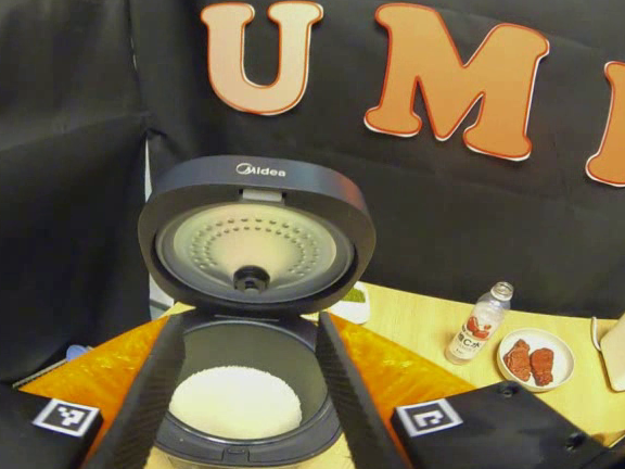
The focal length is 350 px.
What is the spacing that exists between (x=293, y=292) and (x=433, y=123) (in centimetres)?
47.3

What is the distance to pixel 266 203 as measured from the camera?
0.272 metres

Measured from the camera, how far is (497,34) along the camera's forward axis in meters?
0.492

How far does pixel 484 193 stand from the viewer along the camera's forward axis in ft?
2.224

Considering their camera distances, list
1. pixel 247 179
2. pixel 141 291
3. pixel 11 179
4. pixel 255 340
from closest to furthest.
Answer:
pixel 247 179 < pixel 255 340 < pixel 11 179 < pixel 141 291

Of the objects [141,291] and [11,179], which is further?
[141,291]

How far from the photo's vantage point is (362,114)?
0.691 m

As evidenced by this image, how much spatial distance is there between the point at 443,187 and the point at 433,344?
0.367 meters

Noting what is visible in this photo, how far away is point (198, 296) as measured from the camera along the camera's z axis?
16.36 inches

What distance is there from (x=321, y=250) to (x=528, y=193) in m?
0.550

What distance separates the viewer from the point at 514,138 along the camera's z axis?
0.586 m

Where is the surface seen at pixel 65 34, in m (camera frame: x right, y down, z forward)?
(-0.578, -0.535, 0.537)

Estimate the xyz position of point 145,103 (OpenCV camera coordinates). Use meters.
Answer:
(-0.501, -0.447, 0.894)

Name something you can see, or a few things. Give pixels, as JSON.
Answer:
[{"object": "rice cooker", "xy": [244, 438]}]

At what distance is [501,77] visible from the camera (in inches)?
20.99

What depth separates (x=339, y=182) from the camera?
0.281 metres

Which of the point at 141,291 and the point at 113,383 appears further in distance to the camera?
the point at 141,291

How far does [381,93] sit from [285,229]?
485 millimetres
